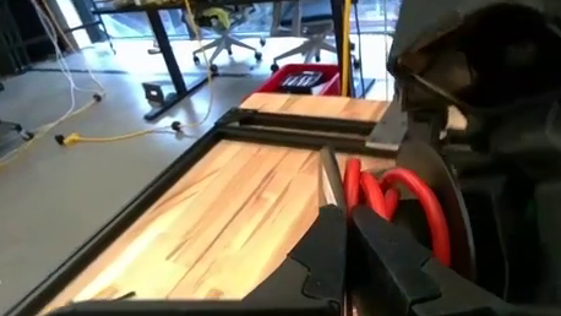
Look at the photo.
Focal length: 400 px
Pick the farther one: the spot at (109, 107) or the spot at (140, 179).
The spot at (109, 107).
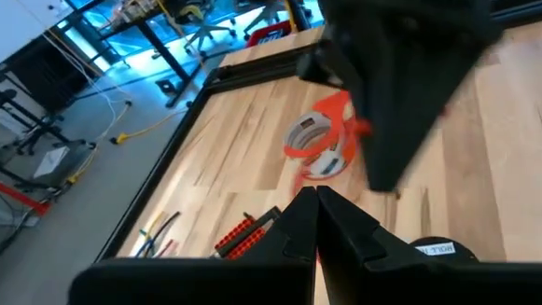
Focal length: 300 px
Pick the farther one: the spot at (187, 118) or the spot at (63, 276).
The spot at (63, 276).
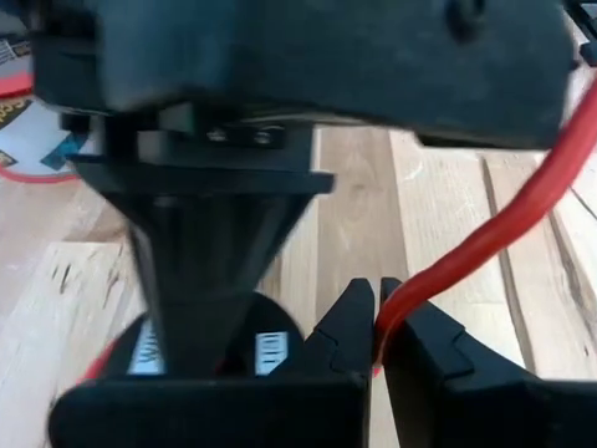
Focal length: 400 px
Pick the farther one: the spot at (23, 279) or the spot at (162, 426).
The spot at (23, 279).
